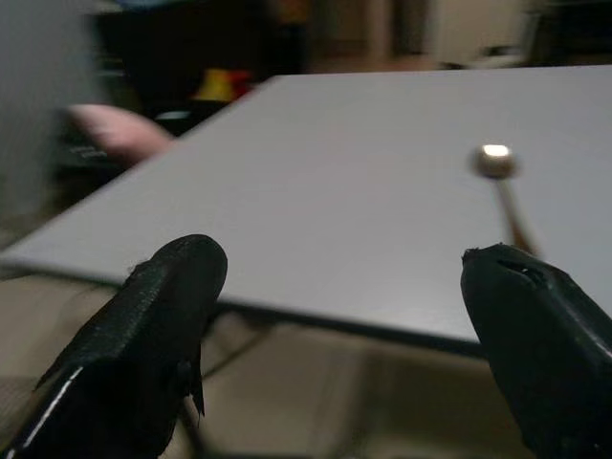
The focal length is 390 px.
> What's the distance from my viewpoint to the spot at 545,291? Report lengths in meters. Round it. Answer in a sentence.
The spot at 545,291 appears at a camera distance of 0.07 m.
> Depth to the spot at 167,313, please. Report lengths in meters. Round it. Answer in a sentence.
The spot at 167,313 appears at a camera distance of 0.07 m.
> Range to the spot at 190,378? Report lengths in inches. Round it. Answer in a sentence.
The spot at 190,378 is at a depth of 3 in.
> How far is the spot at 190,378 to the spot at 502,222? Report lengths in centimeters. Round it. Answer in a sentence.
The spot at 502,222 lies at a distance from the spot at 190,378 of about 32 cm.
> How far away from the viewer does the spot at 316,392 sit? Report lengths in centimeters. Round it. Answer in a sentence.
The spot at 316,392 has a depth from the camera of 91 cm.
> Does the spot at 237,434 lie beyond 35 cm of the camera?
Yep.
